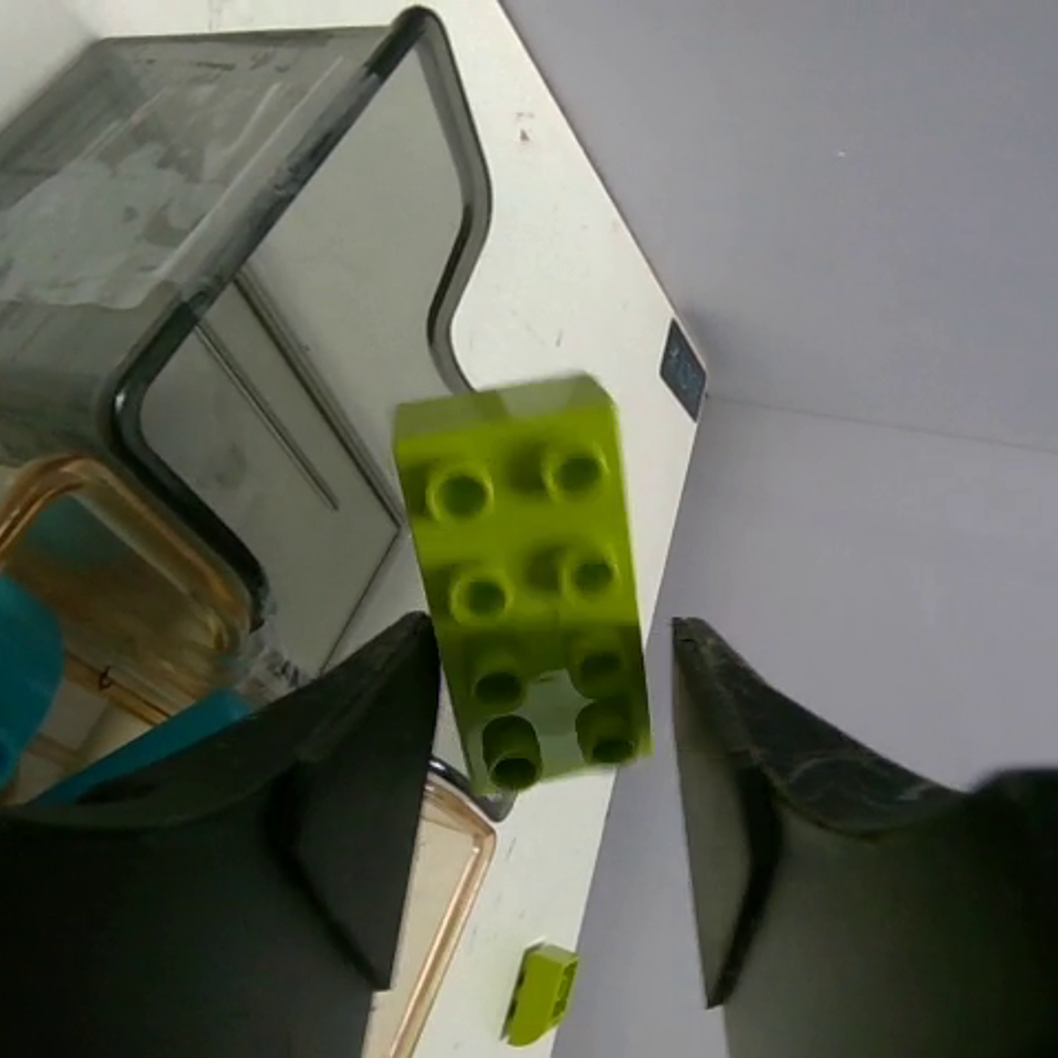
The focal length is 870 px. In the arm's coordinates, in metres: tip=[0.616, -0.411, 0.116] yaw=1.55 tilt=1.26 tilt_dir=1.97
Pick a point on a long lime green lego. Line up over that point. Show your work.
Long lime green lego: pixel (510, 472)
Where the gripper would land: (152, 550)
Gap right in the image ≈ -0.019 m (as if seen from straight overhead; perspective puts the point's pixel right of the landing spot)
Gap up in the image ≈ 0.039 m
Image right, in the arm's axes = (cos(yaw), sin(yaw)) = (cos(1.55), sin(1.55)) = (0.021, 1.000)
Image up, in the arm's axes = (-sin(yaw), cos(yaw)) = (-1.000, 0.021)
Move = gap right * image right + gap up * image up = -0.019 * (0.021, 1.000) + 0.039 * (-1.000, 0.021) = (-0.039, -0.018) m
Goal = tip + move = (0.616, -0.411) + (-0.039, -0.018) = (0.577, -0.429) m
Distance to move = sqrt((-0.039)^2 + (-0.018)^2) = 0.043 m
Already lined up (within 0.02 m)? 0.043 >= 0.02, so no
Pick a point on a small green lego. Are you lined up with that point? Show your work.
Small green lego: pixel (549, 968)
Where the gripper would land: (152, 550)
Gap right in the image ≈ 0.161 m
Gap up in the image ≈ -0.339 m
Image right, in the arm's axes = (cos(yaw), sin(yaw)) = (cos(1.55), sin(1.55)) = (0.021, 1.000)
Image up, in the arm's axes = (-sin(yaw), cos(yaw)) = (-1.000, 0.021)
Move = gap right * image right + gap up * image up = 0.161 * (0.021, 1.000) + (-0.339) * (-1.000, 0.021) = (0.342, 0.154) m
Goal = tip + move = (0.616, -0.411) + (0.342, 0.154) = (0.958, -0.257) m
Distance to move = sqrt(0.342^2 + 0.154^2) = 0.375 m
Lined up (within 0.02 m)? 0.375 >= 0.02, so no
